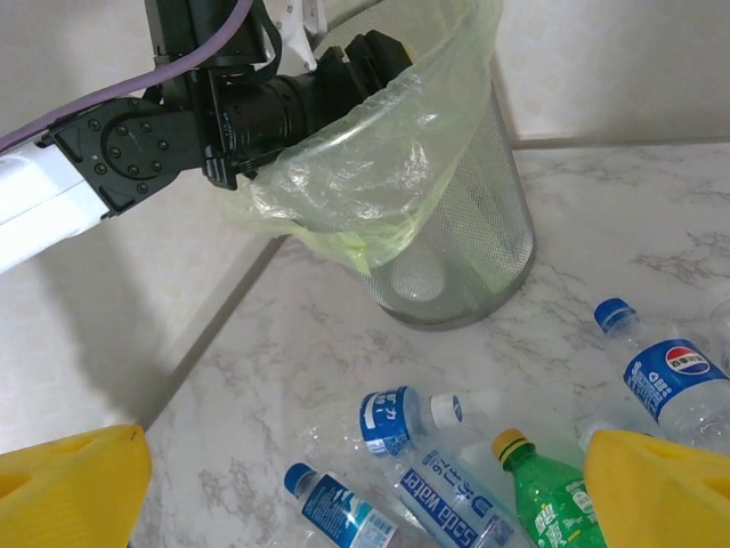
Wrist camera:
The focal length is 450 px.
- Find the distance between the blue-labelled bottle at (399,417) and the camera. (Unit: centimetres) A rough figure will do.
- About 41 centimetres
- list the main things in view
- robot arm, lined mesh bin, plastic bottles, yellow fingertips
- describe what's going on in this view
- A robot arm with a black gripper is reaching over a mesh waste bin lined with a thin translucent bag. Several plastic bottles are lying on a marble-patterned surface nearby. Two yellow fingertips show at the lower left and right edges.
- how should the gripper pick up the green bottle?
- Close gently around its body, since thin plastic can crush or slip if squeezed too hard.
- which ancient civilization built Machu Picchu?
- the Inca
